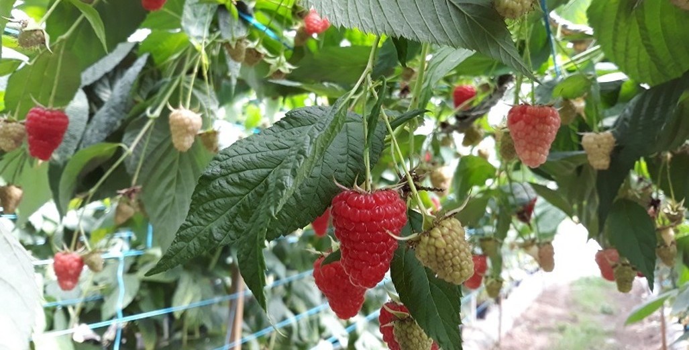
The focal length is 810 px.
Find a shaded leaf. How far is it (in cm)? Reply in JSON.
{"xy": [634, 236], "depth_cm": 42.7}
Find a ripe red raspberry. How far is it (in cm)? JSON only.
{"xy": [367, 232], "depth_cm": 25.3}
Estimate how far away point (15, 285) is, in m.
0.251
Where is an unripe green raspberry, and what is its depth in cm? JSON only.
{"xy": [447, 251], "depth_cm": 25.2}
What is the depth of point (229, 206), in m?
0.248
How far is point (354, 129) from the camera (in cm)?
27.8
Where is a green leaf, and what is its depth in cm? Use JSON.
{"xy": [263, 185], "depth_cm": 25.1}
